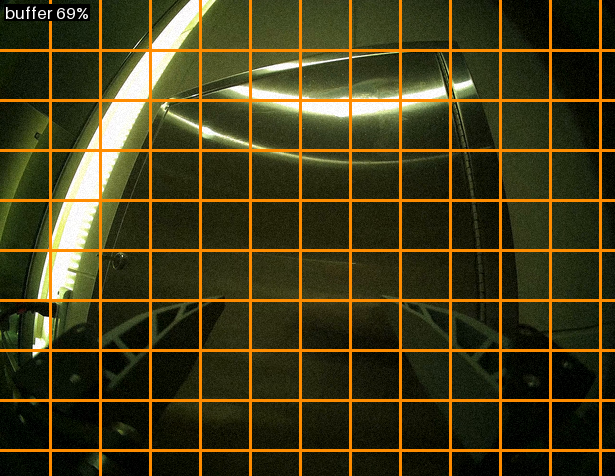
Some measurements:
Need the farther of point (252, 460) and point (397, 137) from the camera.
point (397, 137)
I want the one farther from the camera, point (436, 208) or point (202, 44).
point (202, 44)
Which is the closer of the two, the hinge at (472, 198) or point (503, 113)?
hinge at (472, 198)
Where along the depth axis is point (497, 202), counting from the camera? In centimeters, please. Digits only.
16
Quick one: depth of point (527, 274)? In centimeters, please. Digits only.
16
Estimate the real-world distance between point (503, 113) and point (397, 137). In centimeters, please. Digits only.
13
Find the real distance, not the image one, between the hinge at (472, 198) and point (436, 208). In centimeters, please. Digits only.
3
